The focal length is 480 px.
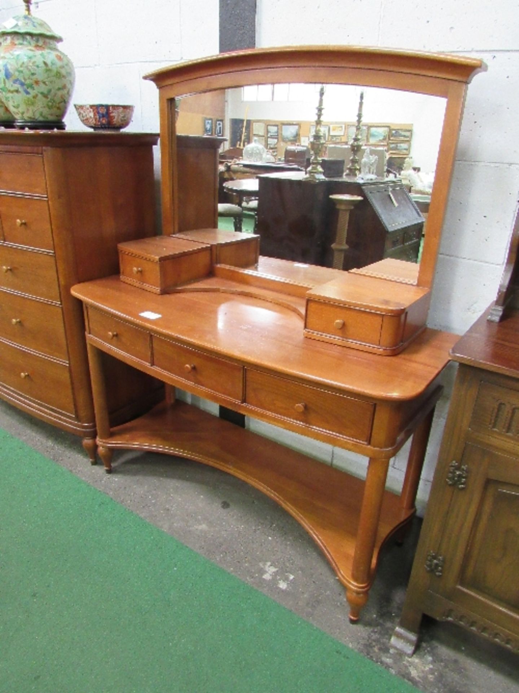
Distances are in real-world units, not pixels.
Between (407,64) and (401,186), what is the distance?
33 cm

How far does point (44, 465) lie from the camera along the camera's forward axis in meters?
2.18

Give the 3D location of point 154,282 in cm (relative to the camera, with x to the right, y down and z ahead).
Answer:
(-38, -23, 176)

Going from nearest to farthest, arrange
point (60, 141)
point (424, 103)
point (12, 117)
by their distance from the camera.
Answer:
point (424, 103) < point (60, 141) < point (12, 117)

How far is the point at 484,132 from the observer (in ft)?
4.59

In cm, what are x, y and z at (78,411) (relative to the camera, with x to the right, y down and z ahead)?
(-80, 29, 214)

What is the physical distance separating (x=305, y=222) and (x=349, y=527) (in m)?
1.07

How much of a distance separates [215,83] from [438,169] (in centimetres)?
85

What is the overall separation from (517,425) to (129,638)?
125 centimetres

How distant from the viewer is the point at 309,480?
188 centimetres

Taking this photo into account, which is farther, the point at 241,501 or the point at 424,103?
the point at 241,501

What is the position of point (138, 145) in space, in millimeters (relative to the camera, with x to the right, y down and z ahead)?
(-503, -838, 2020)

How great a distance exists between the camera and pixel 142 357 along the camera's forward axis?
168cm

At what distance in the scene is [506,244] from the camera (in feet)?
4.79

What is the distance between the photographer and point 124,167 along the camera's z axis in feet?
6.53

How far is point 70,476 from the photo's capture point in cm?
212

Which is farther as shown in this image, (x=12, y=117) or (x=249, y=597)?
(x=12, y=117)

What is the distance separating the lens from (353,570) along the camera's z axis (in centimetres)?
145

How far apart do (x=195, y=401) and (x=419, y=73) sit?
1.74 m

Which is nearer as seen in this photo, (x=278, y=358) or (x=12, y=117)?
(x=278, y=358)

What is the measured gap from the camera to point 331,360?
1.29 metres

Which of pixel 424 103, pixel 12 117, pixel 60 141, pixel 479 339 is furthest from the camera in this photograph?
pixel 12 117

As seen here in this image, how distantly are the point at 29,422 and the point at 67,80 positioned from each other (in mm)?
1601
